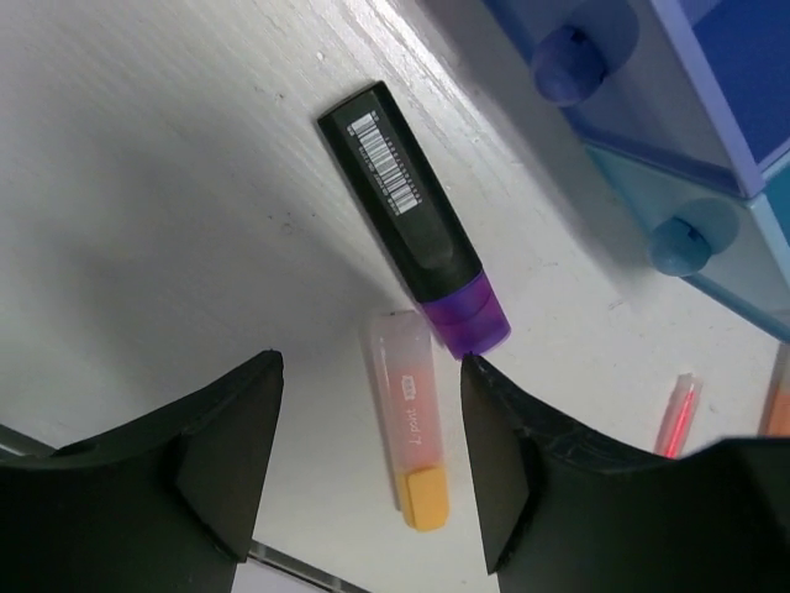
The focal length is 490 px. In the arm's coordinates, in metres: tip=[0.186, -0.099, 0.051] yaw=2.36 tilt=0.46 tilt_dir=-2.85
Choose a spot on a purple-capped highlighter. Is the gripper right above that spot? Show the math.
Purple-capped highlighter: pixel (379, 155)
Where the gripper would land: (347, 296)
Offset right in the picture ≈ 0.010 m
Offset up in the picture ≈ 0.055 m
Picture right, in the arm's axes = (cos(yaw), sin(yaw)) = (cos(2.36), sin(2.36)) = (-0.710, 0.704)
Picture up, in the arm's axes = (-sin(yaw), cos(yaw)) = (-0.704, -0.710)
Move = offset right × picture right + offset up × picture up = 0.010 × (-0.710, 0.704) + 0.055 × (-0.704, -0.710) = (-0.046, -0.032) m
Goal = tip + move = (0.186, -0.099) + (-0.046, -0.032) = (0.140, -0.131) m
Length of the move = √((-0.046)² + (-0.032)²) = 0.056 m
Lined up (within 0.02 m)? 0.056 ≥ 0.02, so no
